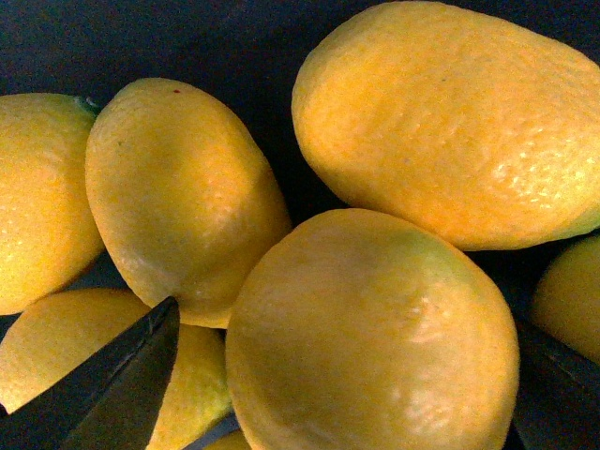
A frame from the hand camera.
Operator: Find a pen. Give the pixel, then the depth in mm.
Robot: No pen in this image.
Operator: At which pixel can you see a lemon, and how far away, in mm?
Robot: x=375, y=338, 61 mm
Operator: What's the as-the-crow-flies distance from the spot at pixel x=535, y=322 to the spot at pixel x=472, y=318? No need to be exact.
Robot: 39 mm.
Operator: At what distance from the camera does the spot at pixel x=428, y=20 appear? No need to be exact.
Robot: 77 mm.
